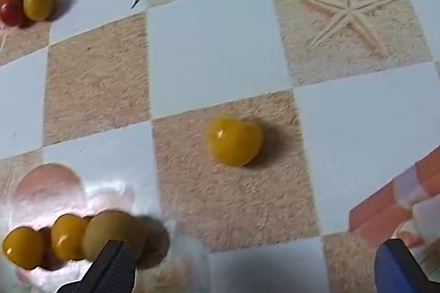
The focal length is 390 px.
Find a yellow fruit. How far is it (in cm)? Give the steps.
Location: (235, 140)
Edge pixels: (206, 141), (263, 141)
Span in the image = 263 - 206 = 57 px
True span ≈ 2.2 cm
Distance from the camera = focal length × true span / span in the image = 390 × 2.2 / 57 = 15.1 cm
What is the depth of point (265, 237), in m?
0.154
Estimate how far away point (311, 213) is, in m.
0.154
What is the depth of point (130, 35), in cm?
19.2
